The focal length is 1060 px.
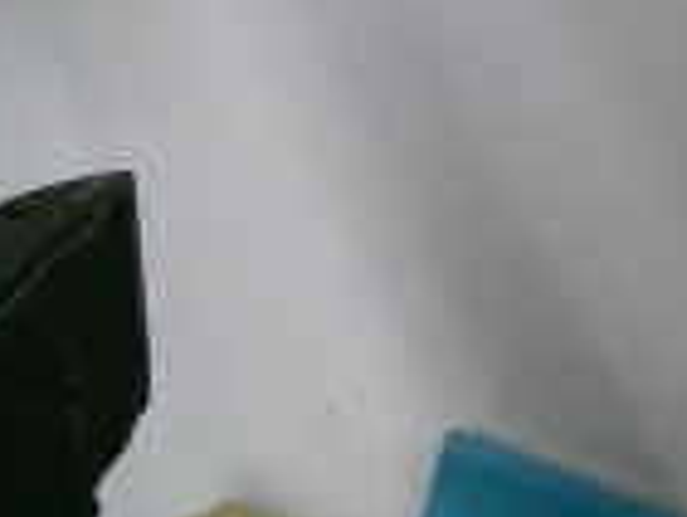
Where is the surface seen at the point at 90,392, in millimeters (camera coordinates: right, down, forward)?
(-19, 10, 85)

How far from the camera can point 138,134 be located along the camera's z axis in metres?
0.23

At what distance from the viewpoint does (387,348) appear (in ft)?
0.68

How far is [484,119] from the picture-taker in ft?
0.71

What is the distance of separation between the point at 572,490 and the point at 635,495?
2.2 cm

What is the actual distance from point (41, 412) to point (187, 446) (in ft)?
0.43

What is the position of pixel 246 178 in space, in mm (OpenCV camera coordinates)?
(-19, -17, 225)

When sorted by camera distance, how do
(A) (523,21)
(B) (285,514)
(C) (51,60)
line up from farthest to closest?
(C) (51,60), (A) (523,21), (B) (285,514)

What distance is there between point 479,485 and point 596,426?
0.03 meters

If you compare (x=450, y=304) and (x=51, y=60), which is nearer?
(x=450, y=304)

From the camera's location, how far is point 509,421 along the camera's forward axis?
0.20 m

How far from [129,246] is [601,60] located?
15.0 cm

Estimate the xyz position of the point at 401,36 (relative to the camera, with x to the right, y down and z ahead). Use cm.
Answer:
(1.3, -4.9, 22.9)

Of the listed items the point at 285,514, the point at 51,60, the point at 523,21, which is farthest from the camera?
the point at 51,60

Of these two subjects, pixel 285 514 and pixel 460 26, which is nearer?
pixel 285 514

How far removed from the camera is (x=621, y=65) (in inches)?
8.47

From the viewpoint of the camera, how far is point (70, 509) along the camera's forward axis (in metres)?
0.08

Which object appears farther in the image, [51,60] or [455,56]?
[51,60]

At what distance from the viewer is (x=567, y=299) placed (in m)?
0.20

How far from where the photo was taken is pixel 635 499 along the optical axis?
0.17 m

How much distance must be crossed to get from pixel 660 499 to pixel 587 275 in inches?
1.70

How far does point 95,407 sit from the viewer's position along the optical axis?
86 mm

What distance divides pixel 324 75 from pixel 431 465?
0.282 feet
